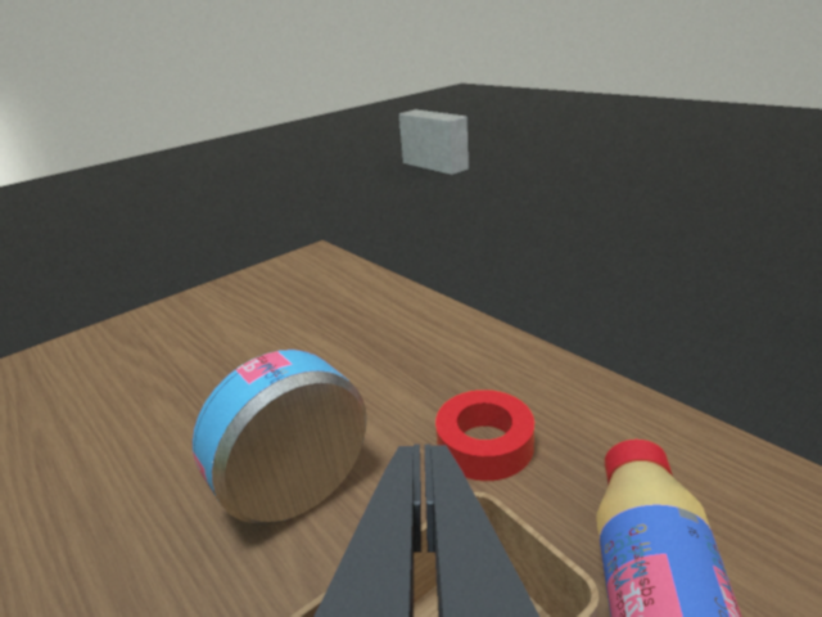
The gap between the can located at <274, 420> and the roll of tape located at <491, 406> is 4.1 cm.
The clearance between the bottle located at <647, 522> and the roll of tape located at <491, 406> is 4.1 cm.
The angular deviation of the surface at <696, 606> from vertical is 85 deg.
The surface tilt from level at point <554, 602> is 90 deg.
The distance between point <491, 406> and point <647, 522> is 12.4 cm.
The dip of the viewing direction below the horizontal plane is 29 deg.
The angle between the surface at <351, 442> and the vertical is 0 deg.
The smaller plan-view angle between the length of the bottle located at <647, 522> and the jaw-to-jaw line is 81 deg.
